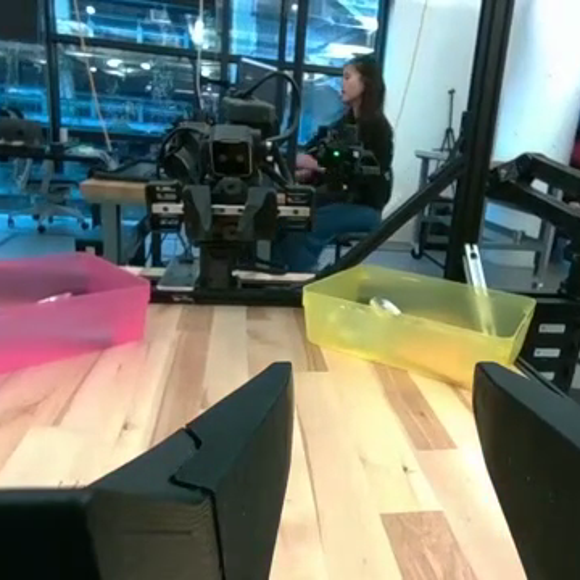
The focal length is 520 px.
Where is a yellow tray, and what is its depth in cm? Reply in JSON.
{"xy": [382, 332], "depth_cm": 58.8}
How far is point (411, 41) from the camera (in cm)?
419.4
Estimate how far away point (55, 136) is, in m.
3.761
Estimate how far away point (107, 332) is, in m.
0.569
